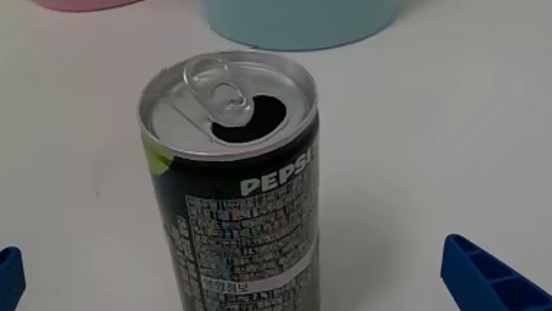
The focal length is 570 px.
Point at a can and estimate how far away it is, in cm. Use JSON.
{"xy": [235, 166], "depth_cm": 14.8}
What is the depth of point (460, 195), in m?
0.262
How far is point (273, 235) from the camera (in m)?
0.164
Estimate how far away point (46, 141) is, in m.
0.324
